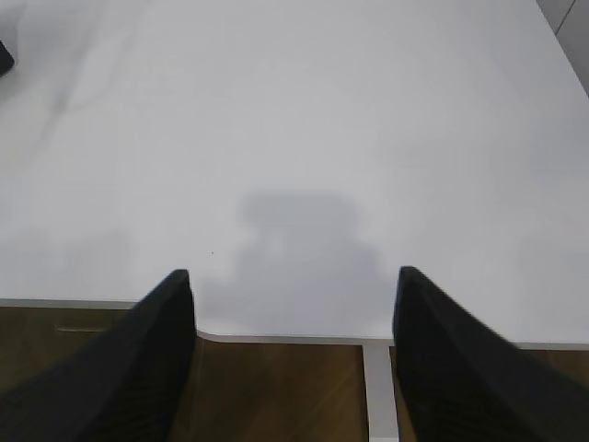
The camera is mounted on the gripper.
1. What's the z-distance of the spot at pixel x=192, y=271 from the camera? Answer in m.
0.367 m.
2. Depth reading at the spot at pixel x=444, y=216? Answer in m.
0.408 m.
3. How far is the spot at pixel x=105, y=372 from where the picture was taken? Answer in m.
0.074 m.
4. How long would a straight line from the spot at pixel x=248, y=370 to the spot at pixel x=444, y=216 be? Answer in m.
0.732 m.
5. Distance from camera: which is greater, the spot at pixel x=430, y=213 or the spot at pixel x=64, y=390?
The spot at pixel x=430, y=213.
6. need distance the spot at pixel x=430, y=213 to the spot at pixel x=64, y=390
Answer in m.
0.376 m.
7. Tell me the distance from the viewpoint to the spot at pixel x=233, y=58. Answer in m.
0.508 m.
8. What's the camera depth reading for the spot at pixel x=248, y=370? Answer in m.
1.001 m.
